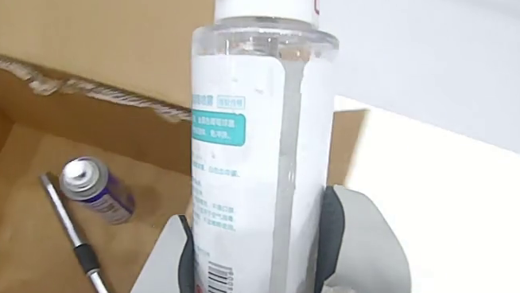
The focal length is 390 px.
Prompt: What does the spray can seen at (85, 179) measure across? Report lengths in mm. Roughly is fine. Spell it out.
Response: Thirty-nine millimetres

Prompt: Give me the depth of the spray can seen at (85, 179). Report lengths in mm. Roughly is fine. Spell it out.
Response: Three hundred fifty-nine millimetres

